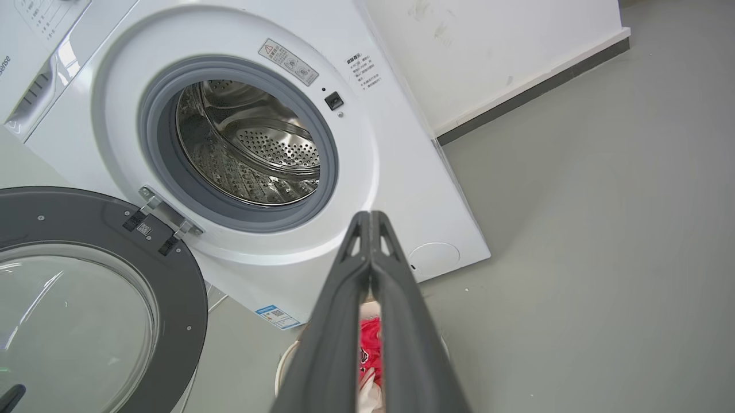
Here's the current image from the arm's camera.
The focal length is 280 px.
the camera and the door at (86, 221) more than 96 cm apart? no
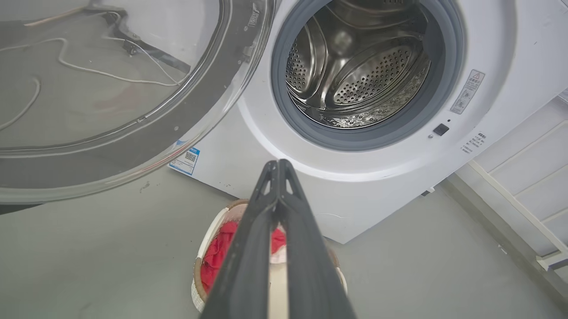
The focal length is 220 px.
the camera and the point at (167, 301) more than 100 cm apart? no
